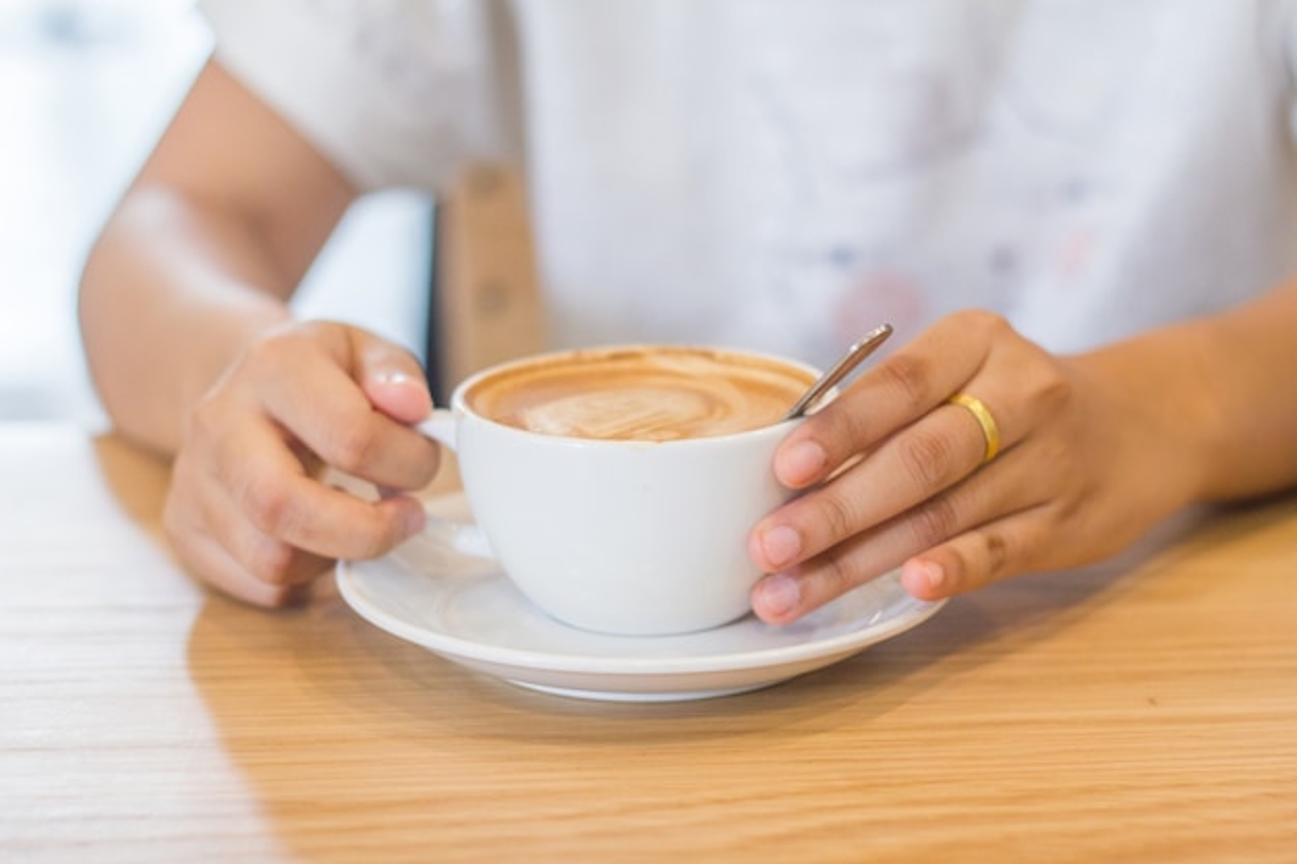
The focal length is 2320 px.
Operator: What's the physical length of the white saucer? Tell me briefly.
Robot: Maybe 15.6 centimetres.
Operator: For my lab report, what is the width of the white coffee cup? Tell me briefly.
Robot: 8.7 centimetres or so.
Operator: Looking at this photo, what's the depth of the white saucer? Answer in a sentence.
Robot: The depth is 57.0 centimetres.
Operator: How far from the camera would you say the white coffee cup is? Answer in a sentence.
Robot: I'd estimate 58.4 centimetres.
